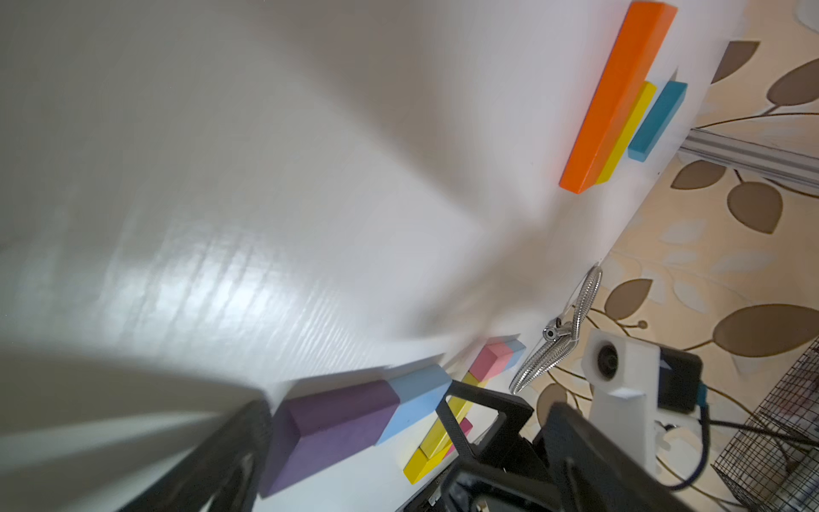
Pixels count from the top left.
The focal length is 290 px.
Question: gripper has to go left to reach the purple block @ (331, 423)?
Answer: Yes.

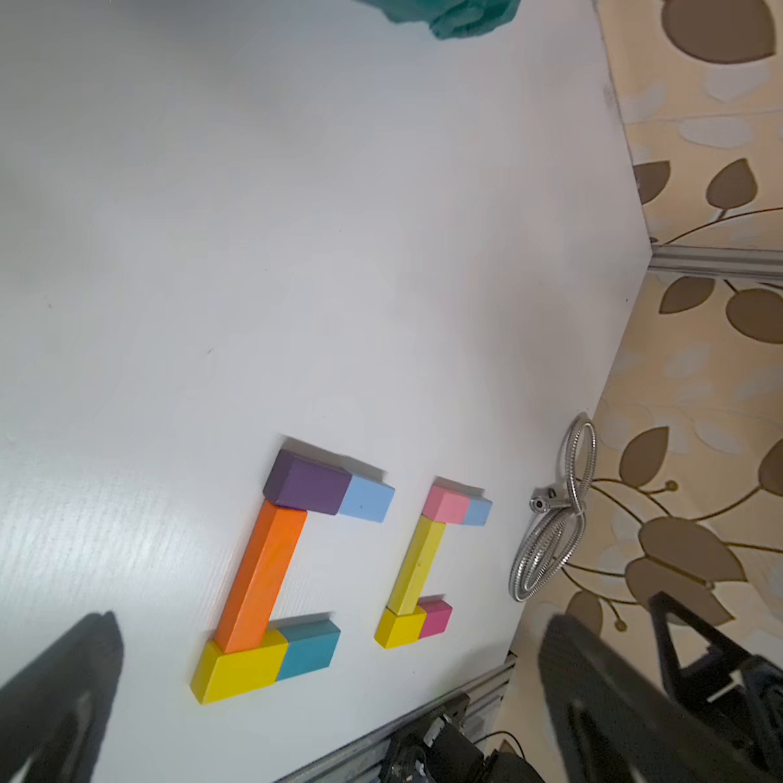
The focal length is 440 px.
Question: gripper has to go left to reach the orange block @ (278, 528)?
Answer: Yes.

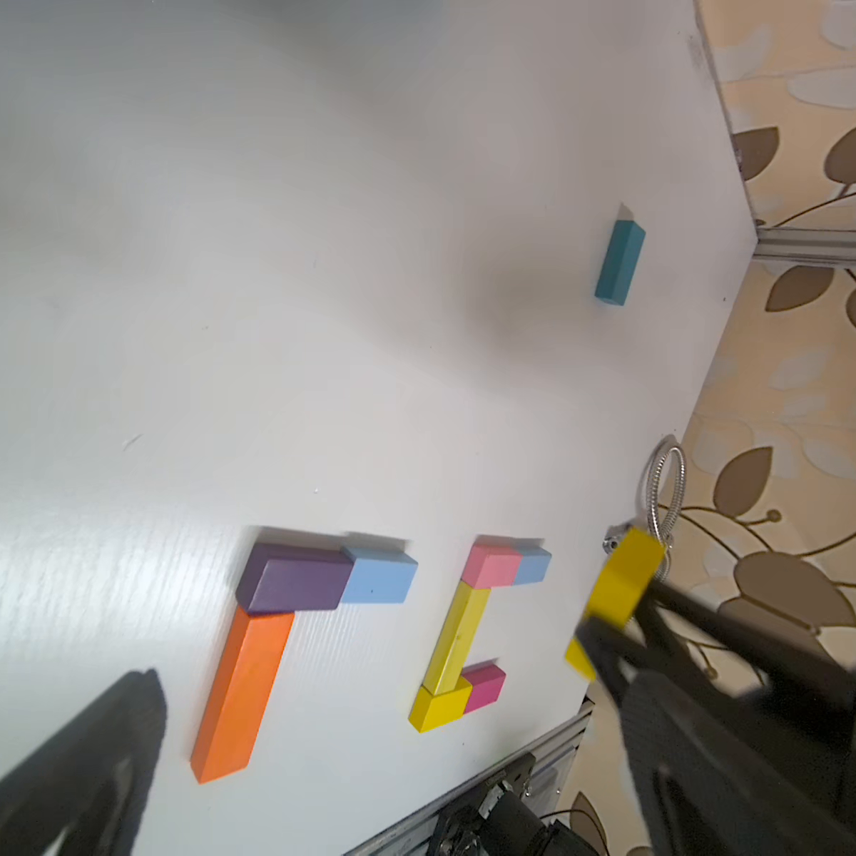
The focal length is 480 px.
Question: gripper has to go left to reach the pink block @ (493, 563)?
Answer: No.

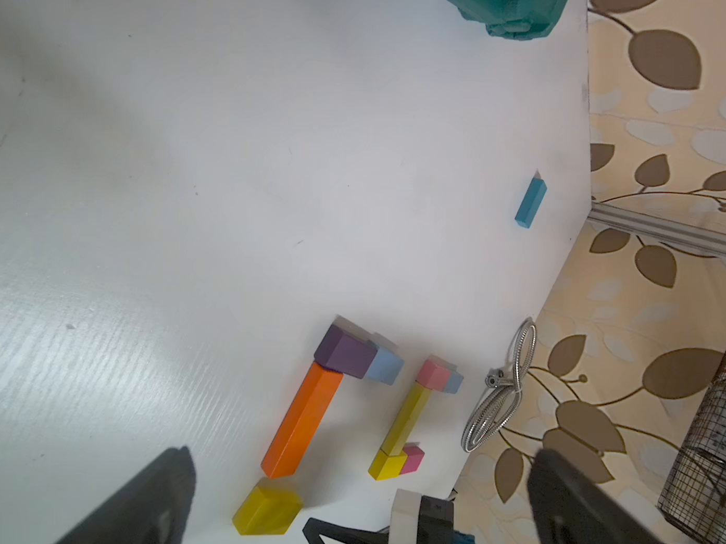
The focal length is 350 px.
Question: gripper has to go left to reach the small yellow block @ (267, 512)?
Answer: Yes.

